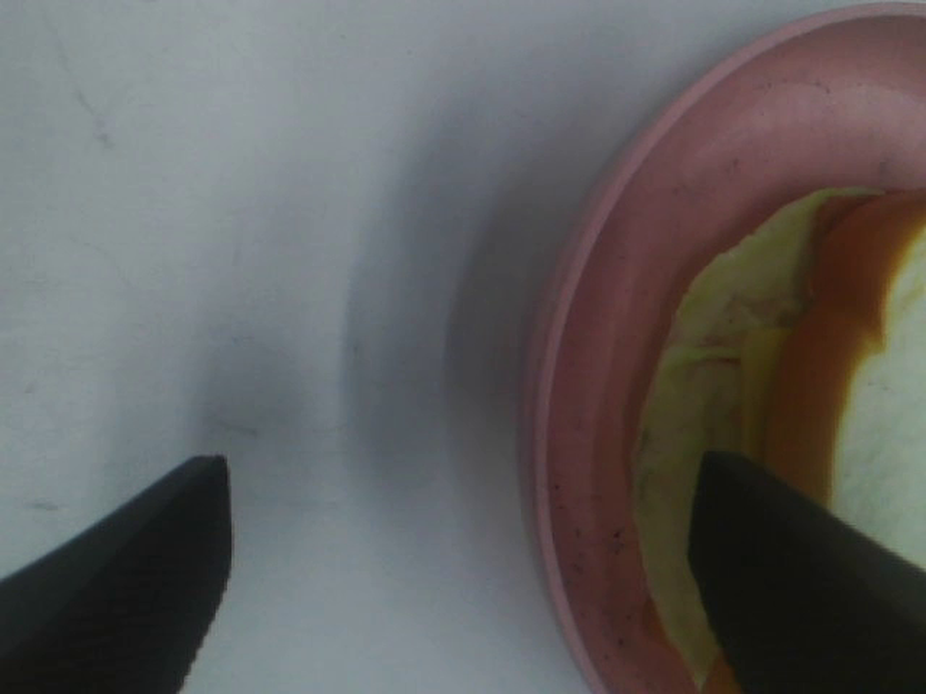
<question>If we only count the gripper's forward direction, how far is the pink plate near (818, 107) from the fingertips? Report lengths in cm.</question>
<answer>9.5 centimeters</answer>
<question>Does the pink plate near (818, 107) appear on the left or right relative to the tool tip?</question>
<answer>right</answer>
